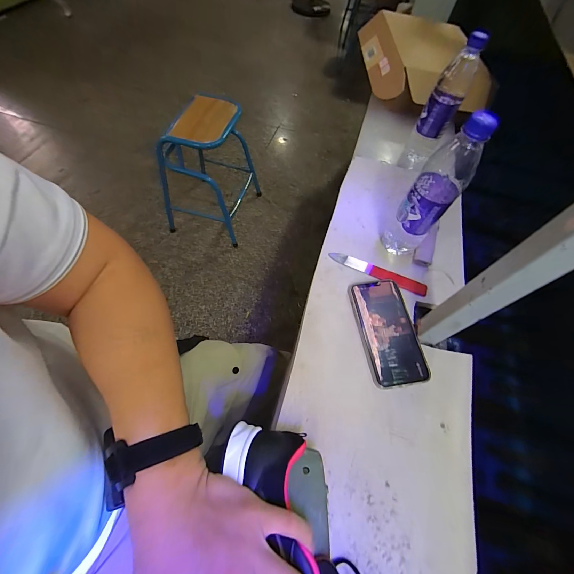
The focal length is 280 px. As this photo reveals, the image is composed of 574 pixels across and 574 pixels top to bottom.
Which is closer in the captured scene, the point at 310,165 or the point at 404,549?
the point at 404,549

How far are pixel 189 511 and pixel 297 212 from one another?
54.55 inches

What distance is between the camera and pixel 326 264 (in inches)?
18.65

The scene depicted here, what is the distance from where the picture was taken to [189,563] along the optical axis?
0.20 meters

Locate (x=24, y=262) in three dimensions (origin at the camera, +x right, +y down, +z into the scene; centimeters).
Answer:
(-18.8, -1.7, 19.9)

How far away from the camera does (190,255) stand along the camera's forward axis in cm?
134.0

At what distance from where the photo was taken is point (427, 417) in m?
0.37

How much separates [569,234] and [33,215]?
39.4 centimetres

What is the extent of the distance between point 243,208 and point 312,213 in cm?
37.0

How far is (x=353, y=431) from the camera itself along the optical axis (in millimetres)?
359

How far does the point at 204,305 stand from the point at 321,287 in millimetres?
869

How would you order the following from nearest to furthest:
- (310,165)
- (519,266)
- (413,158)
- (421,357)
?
1. (519,266)
2. (421,357)
3. (413,158)
4. (310,165)

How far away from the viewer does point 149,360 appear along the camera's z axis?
262 mm

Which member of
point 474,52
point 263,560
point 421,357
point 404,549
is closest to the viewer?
point 263,560

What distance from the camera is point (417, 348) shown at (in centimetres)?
40.7

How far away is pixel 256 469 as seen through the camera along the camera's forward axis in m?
0.28

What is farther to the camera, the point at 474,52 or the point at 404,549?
the point at 474,52

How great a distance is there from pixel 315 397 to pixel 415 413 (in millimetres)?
136

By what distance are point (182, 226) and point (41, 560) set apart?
1309 millimetres

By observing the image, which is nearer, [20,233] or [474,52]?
[20,233]

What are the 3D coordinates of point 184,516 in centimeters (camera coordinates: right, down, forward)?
(-8.1, 18.2, 22.1)

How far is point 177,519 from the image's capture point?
8.62 inches

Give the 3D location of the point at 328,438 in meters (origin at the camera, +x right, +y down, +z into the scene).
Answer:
(0.053, 0.193, 0.353)
